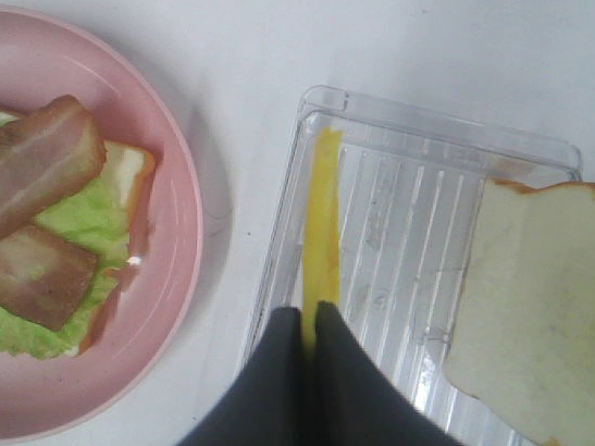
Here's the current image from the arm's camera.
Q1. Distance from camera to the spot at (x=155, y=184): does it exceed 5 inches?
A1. yes

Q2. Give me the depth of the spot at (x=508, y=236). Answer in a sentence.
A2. The z-distance from the camera to the spot at (x=508, y=236) is 10.0 inches.

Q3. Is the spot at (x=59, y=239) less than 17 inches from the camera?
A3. yes

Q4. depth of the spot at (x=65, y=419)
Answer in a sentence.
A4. Measured from the camera, the spot at (x=65, y=419) is 10.7 inches away.

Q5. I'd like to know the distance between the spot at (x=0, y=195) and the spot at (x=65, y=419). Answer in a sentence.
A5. The vector from the spot at (x=0, y=195) to the spot at (x=65, y=419) has a length of 4.4 inches.

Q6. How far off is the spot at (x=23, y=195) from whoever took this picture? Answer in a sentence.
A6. Looking through the camera, the spot at (x=23, y=195) is about 10.1 inches away.

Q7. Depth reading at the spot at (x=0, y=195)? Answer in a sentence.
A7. In camera coordinates, the spot at (x=0, y=195) has a depth of 10.1 inches.

